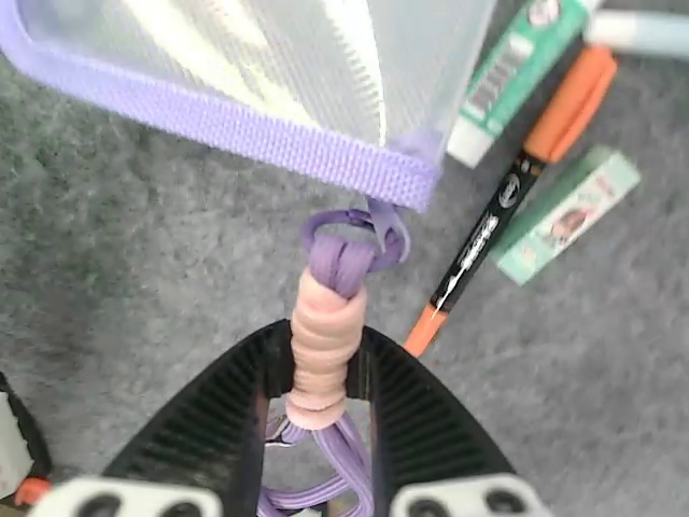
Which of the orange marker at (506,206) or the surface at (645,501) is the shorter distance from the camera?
the orange marker at (506,206)

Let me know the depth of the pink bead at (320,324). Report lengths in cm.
11.0 centimeters

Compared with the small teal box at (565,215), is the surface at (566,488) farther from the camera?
yes

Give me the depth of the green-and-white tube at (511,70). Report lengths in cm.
16.7 centimeters

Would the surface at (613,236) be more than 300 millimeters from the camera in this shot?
no

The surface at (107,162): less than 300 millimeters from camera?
yes

